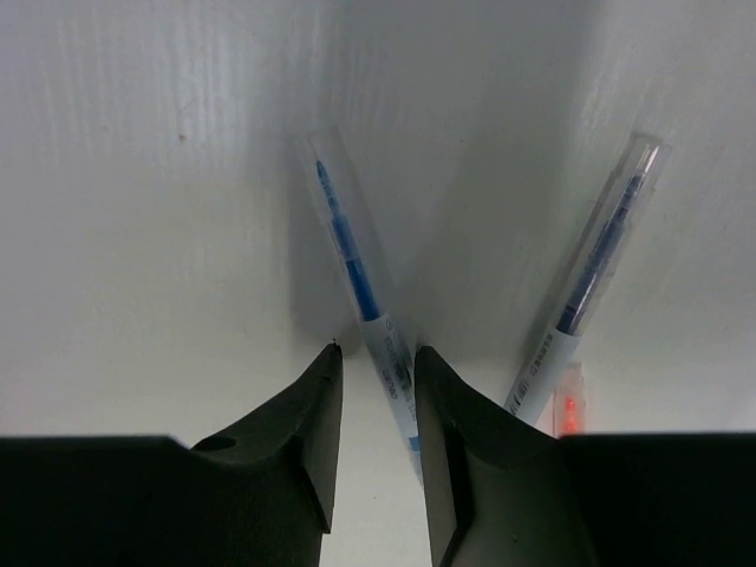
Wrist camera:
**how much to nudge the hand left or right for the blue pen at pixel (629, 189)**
0.064 m right

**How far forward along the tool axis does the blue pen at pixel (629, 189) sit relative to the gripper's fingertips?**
0.013 m

